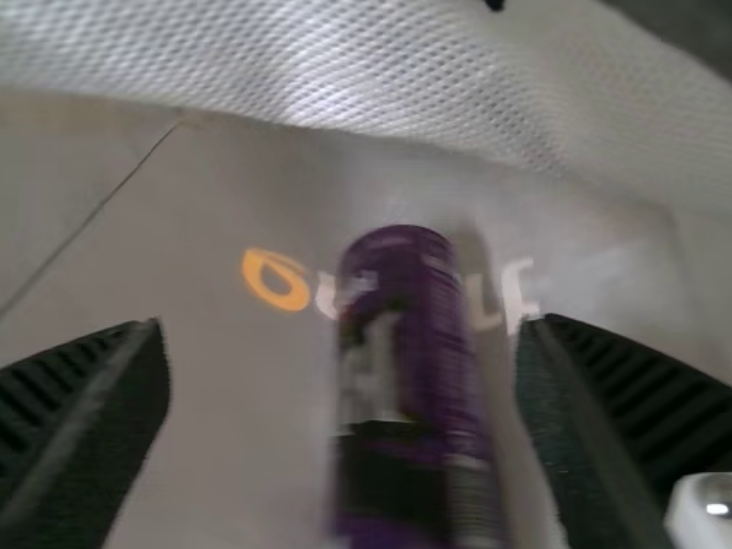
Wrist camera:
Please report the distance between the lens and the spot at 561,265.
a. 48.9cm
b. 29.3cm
b. 29.3cm
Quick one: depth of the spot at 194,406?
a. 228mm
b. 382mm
a. 228mm
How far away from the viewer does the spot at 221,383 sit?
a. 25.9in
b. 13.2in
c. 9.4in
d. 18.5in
c. 9.4in
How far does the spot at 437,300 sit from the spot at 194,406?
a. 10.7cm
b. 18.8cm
a. 10.7cm
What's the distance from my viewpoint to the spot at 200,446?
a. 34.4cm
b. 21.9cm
b. 21.9cm
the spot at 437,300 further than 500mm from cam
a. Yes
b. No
b. No
